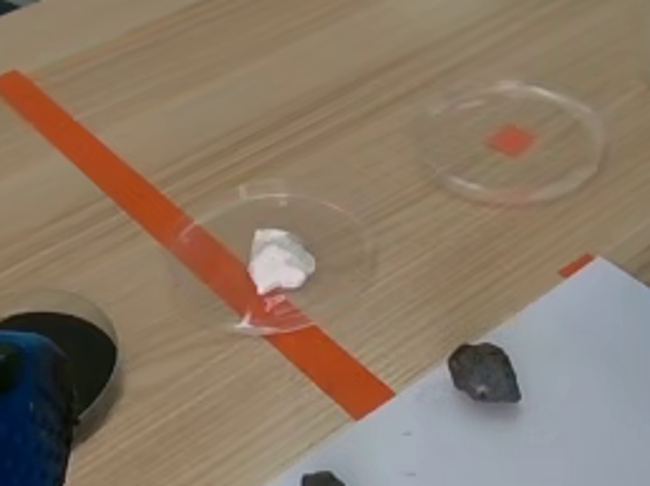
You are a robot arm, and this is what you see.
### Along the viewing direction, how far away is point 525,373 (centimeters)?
About 37.9 centimeters from the camera.

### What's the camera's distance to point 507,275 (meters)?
Roughly 0.423 meters from the viewpoint.

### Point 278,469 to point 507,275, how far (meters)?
Just about 0.136 meters.

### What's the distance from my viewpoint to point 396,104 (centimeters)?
It's roughly 52.9 centimeters from the lens.

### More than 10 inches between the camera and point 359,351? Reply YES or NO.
YES.

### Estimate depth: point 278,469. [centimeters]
35.3 centimeters, roughly.

